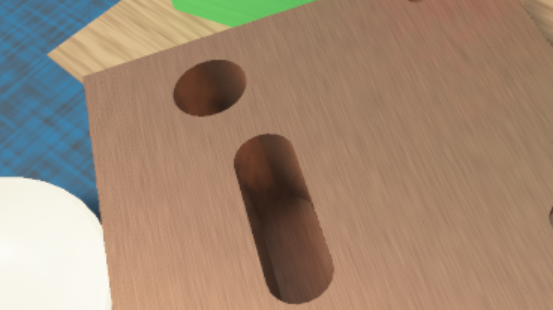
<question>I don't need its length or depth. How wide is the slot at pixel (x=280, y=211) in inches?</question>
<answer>1.1</answer>
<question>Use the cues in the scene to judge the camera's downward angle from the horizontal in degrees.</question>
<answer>51</answer>
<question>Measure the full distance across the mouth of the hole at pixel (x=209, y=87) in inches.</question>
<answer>1.4</answer>
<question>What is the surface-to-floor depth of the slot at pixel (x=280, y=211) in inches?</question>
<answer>2.0</answer>
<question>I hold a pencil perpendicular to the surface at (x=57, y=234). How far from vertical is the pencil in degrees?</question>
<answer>40</answer>
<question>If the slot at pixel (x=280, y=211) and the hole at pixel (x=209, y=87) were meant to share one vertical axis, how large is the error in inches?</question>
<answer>3.3</answer>
